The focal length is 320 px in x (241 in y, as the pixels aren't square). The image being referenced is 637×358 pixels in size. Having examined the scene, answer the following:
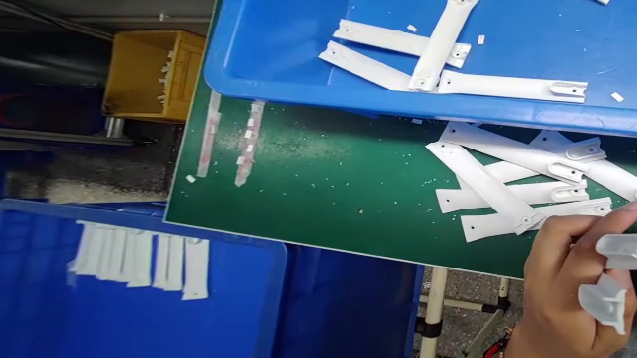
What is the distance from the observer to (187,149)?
430 millimetres

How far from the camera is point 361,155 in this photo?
0.297 metres

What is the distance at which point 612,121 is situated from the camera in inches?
4.13

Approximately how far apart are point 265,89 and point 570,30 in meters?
0.203

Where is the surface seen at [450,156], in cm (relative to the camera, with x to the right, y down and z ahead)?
(8.0, -2.0, 22.9)

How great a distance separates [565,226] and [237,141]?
1.054 feet

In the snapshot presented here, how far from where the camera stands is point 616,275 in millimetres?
103

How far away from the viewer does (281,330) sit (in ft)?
1.296

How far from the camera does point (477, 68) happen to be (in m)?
0.219

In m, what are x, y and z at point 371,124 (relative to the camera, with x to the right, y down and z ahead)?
(0.034, -0.059, 0.291)

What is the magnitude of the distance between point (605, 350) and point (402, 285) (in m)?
0.490

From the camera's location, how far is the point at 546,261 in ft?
0.426

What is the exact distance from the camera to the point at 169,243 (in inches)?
24.05

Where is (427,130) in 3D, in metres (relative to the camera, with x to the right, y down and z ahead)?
(0.071, -0.050, 0.257)

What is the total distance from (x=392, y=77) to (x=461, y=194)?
0.129m

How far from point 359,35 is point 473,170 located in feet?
0.551

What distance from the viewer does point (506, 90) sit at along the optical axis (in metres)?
0.196
